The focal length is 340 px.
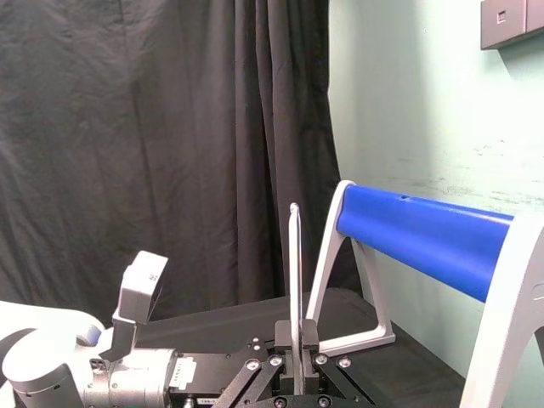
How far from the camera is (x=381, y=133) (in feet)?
3.35

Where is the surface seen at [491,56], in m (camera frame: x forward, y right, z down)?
(0.643, 0.420, -0.297)

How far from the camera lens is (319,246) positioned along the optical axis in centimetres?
100.3

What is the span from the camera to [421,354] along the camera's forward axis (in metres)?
0.52

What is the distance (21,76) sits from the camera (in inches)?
45.59

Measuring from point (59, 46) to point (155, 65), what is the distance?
34.1 centimetres

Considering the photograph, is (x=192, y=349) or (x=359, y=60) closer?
(x=192, y=349)

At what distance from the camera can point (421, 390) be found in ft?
1.47

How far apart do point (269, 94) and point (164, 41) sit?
17.52 inches

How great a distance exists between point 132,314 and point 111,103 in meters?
1.10

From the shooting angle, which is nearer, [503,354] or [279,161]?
[503,354]

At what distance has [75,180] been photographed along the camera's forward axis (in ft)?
3.96

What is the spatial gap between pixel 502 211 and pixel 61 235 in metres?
1.38

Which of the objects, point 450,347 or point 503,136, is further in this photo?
point 450,347

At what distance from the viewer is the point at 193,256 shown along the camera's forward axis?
1.22 metres

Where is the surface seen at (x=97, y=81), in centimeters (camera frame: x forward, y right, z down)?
(114.3, -61.3, -44.2)

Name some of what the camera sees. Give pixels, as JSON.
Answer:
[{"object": "glass rod", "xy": [295, 272]}]

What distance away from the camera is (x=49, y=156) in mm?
1195
